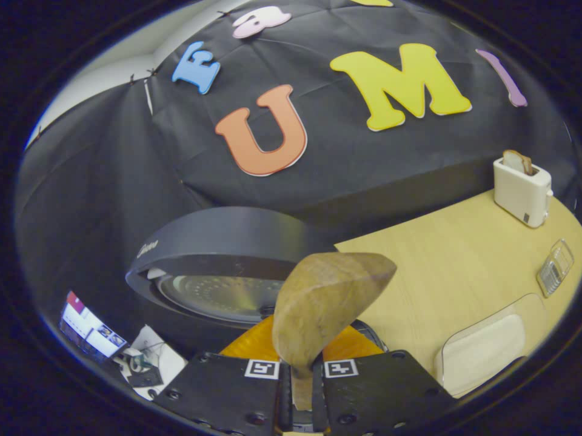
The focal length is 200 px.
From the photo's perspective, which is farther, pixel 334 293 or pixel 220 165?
pixel 220 165

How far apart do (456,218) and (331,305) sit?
685 mm

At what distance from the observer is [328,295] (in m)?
0.063

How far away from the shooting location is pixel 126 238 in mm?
549

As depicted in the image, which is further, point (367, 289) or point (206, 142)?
point (206, 142)

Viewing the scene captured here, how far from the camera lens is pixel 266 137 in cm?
63.6

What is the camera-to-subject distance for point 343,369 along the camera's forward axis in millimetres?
55

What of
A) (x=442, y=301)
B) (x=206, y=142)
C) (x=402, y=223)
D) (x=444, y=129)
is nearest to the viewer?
(x=442, y=301)

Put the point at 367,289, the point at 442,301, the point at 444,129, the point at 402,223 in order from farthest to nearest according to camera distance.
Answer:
1. the point at 402,223
2. the point at 444,129
3. the point at 442,301
4. the point at 367,289

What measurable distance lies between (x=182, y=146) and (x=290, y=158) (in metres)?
0.502

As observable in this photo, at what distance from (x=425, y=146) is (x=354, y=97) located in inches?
10.50

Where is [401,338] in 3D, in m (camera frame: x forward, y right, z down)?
(0.281, 0.221, 0.264)

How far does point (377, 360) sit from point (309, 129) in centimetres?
65.0

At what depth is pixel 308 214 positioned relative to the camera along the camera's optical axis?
0.743 meters

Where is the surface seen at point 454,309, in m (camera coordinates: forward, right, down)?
(0.264, 0.343, 0.203)

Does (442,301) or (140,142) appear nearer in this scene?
(442,301)

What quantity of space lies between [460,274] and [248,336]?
49.6cm

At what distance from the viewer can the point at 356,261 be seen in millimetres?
70

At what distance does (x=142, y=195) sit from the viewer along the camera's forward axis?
0.648 meters

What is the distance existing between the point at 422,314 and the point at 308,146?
61.4cm

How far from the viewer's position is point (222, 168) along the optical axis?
2.436 feet

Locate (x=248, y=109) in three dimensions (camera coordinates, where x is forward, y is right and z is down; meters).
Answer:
(0.599, -0.150, -0.437)

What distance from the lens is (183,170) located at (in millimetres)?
797
